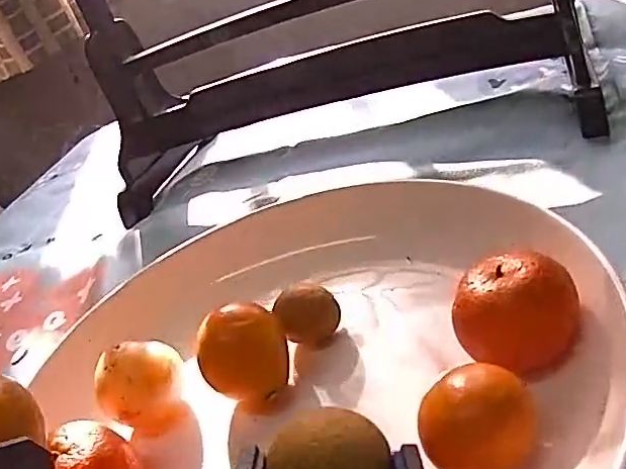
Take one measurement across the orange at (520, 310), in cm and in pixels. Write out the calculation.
Physical span ≈ 4.3 cm
Edges: (456, 289), (578, 329)
Span in the image = sqrt((578 - 456)^2 + (329 - 289)^2) = 128 px
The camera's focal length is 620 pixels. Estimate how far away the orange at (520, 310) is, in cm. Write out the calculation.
Distance = focal length * physical span / span in the image = 620 * 4.3 / 128 = 20.8 cm
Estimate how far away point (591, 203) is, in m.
0.285
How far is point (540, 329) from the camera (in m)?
0.192
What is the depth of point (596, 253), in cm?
20.3
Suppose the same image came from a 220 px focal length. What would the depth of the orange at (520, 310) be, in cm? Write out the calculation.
Distance = focal length * physical span / span in the image = 220 * 4.3 / 128 = 7.4 cm
